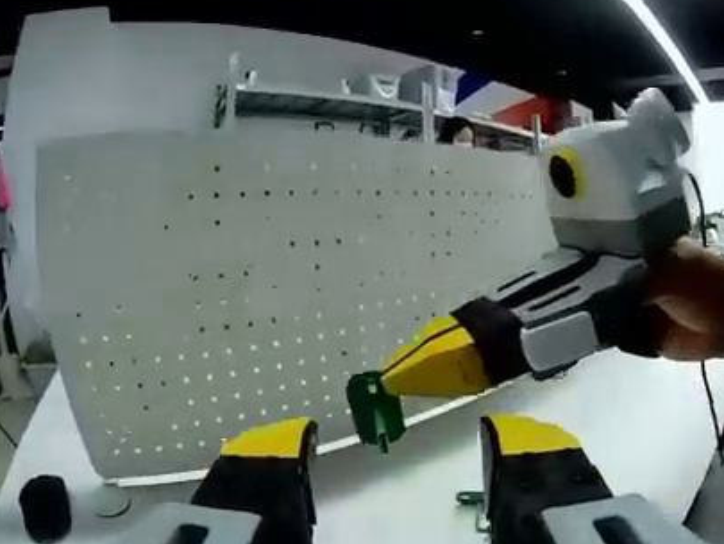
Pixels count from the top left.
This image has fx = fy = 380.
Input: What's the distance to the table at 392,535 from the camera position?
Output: About 290 millimetres.
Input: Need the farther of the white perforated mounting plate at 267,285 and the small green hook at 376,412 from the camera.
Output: The white perforated mounting plate.
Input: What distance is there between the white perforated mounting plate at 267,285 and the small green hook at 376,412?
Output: About 236 millimetres.
